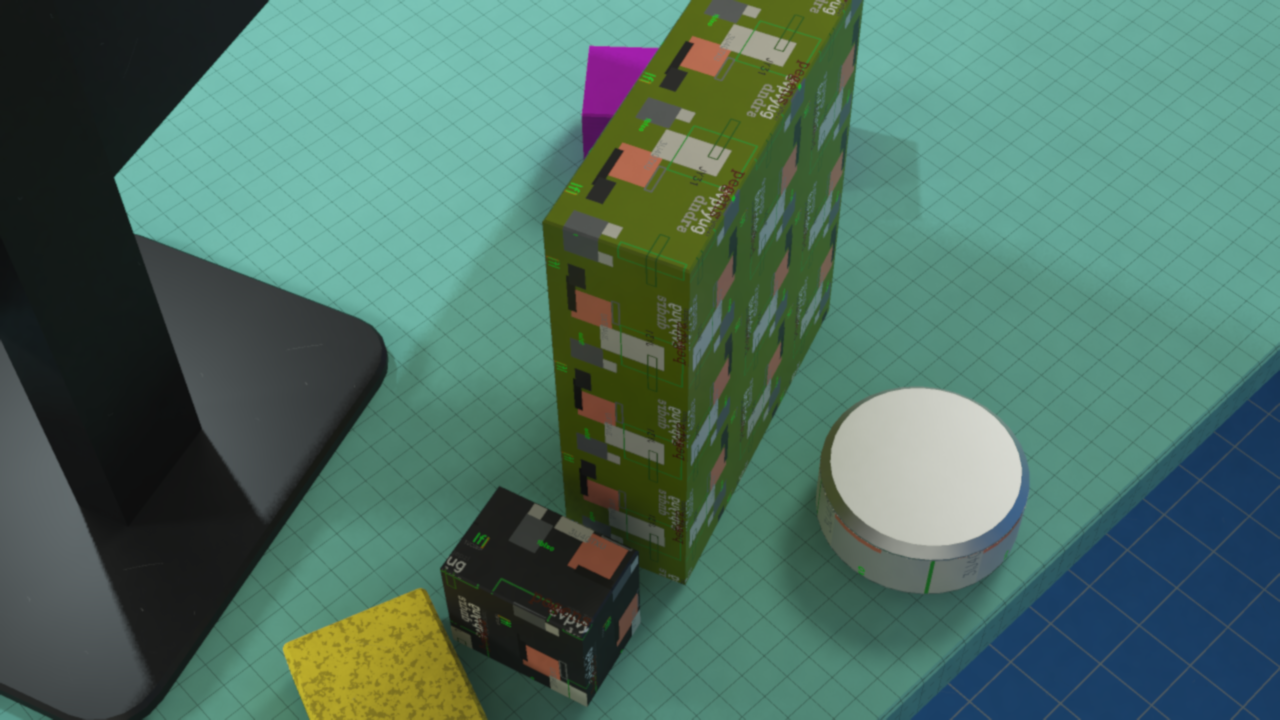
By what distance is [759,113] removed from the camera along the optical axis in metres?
0.632

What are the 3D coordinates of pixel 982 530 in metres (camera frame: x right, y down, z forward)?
(0.135, 0.067, 0.720)

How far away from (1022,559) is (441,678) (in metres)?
0.244

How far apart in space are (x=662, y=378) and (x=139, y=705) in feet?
0.811

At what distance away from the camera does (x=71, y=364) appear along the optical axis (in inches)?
26.61

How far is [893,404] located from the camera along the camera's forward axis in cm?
75.8

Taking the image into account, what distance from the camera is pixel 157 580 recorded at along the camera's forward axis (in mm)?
740

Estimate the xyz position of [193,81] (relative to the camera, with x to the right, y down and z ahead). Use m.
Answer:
(-0.180, -0.112, 0.736)

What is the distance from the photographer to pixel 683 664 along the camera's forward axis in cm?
72.5

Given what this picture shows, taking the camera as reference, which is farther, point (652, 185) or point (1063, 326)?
point (1063, 326)

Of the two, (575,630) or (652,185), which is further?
(575,630)

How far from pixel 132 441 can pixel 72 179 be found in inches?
5.40

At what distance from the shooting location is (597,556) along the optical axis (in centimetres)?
69.0

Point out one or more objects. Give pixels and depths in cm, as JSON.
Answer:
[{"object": "can", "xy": [921, 489], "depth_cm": 73.2}]

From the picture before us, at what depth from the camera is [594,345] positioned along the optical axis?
2.114 ft

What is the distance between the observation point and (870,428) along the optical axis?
75.1cm

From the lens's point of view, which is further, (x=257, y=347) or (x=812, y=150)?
(x=257, y=347)

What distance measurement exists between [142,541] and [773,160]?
0.311 meters
